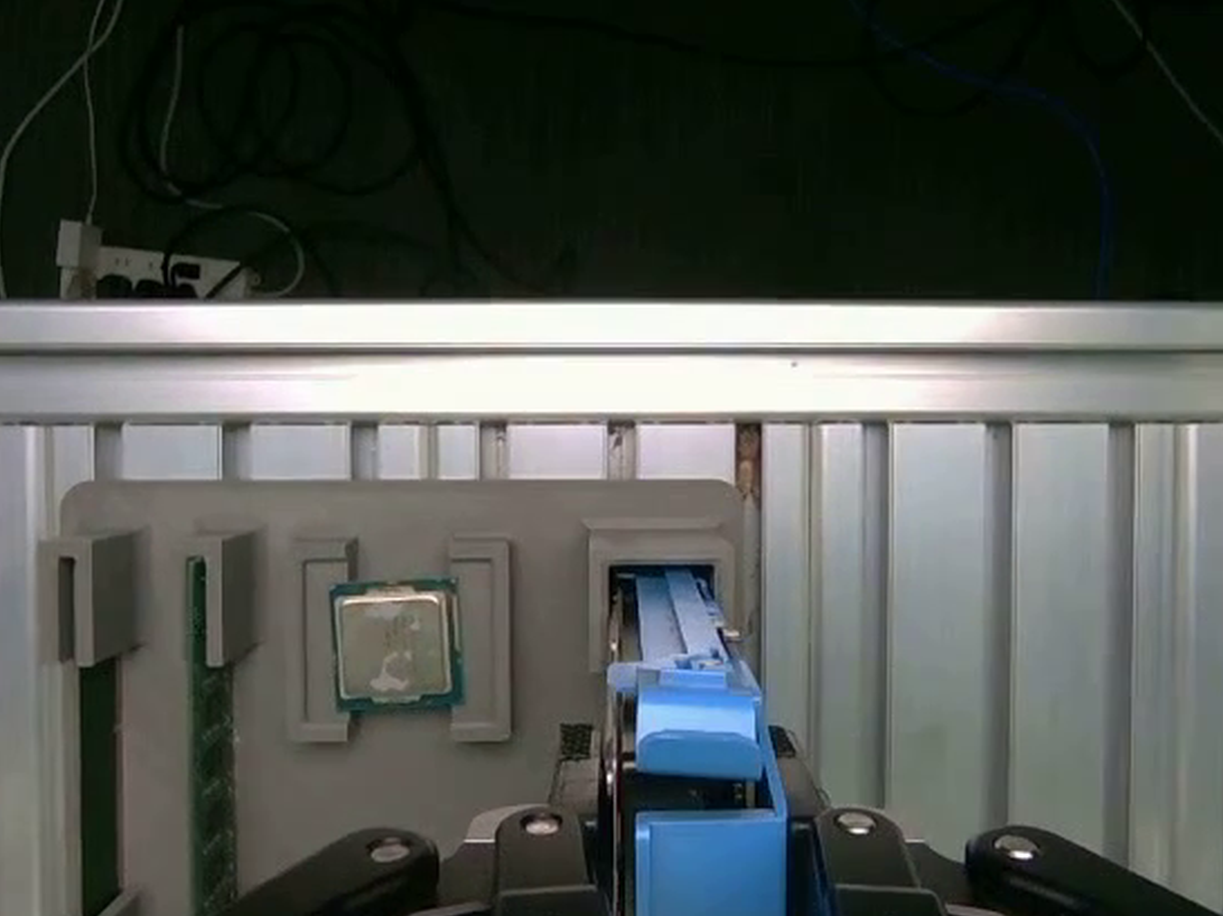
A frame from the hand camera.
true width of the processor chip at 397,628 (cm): 3
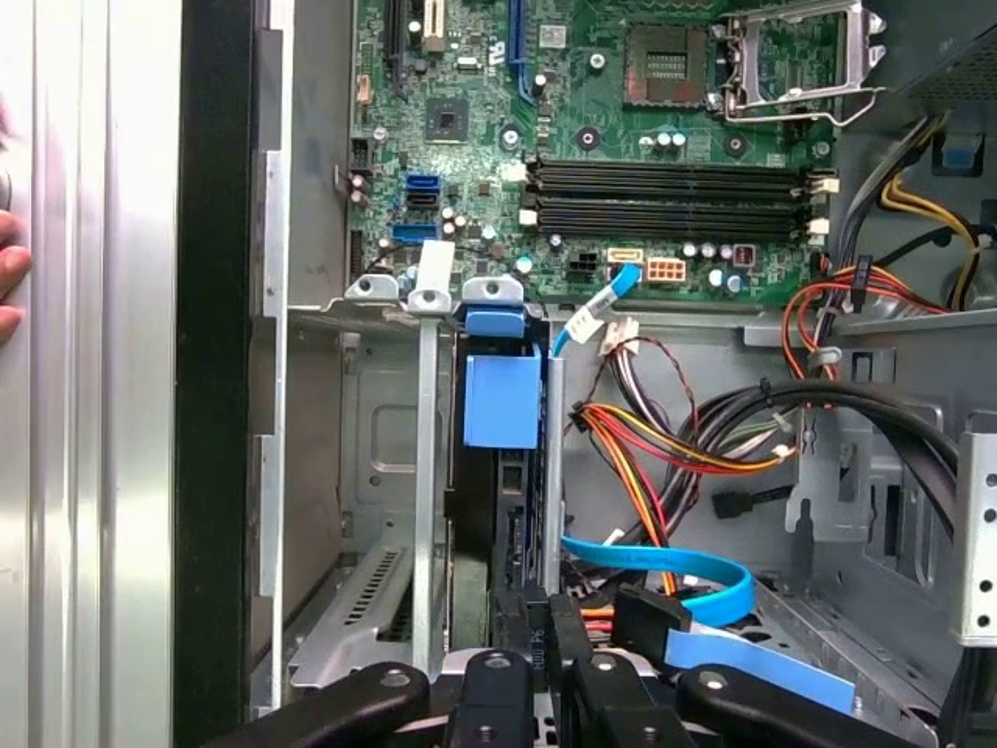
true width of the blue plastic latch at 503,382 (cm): 2
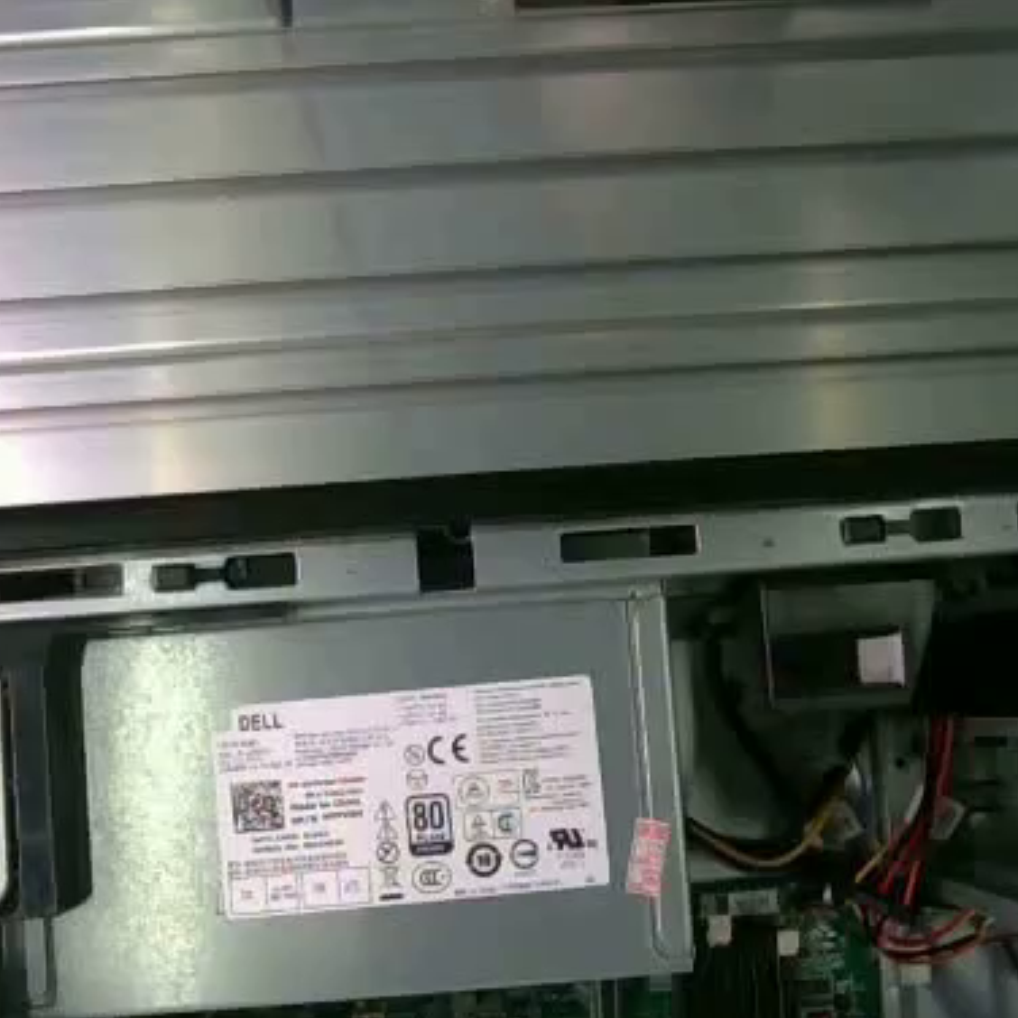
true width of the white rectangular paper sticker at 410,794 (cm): 4
